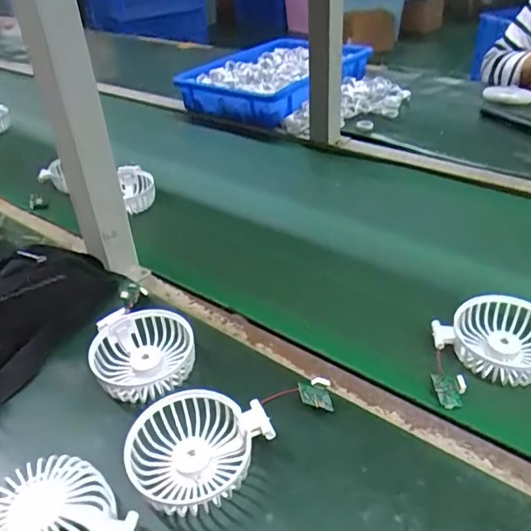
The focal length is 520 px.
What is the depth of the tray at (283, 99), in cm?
103.1
